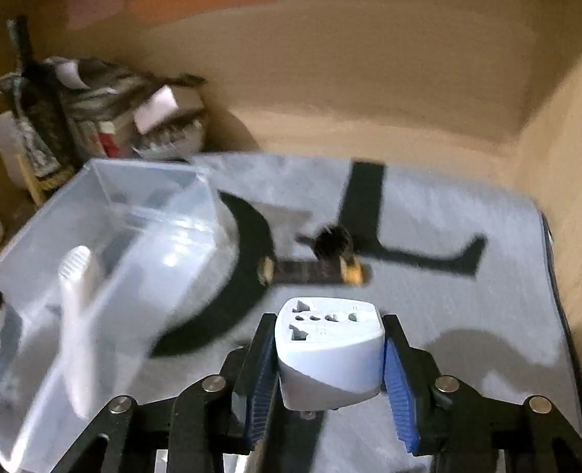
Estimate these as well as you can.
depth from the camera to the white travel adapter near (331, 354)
9.4 centimeters
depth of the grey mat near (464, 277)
23.8 centimeters
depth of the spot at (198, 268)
27.0 centimeters
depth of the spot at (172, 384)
19.2 centimeters
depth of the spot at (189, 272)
26.7 centimeters
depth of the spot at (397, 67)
32.5 centimeters
